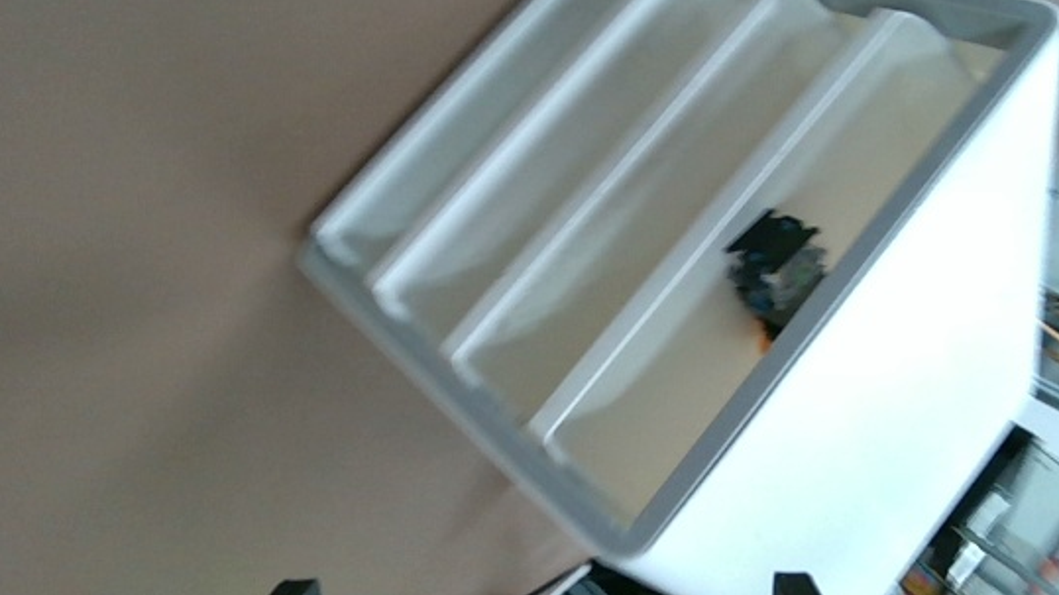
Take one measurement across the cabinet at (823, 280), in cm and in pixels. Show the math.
Real span ≈ 44.0 cm
Edges: (486, 37), (1015, 418)
Apparent span = √((1015 − 486)² + (418 − 37)²) = 652 px
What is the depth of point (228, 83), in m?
0.371
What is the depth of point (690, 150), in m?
0.381
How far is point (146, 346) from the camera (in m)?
0.403
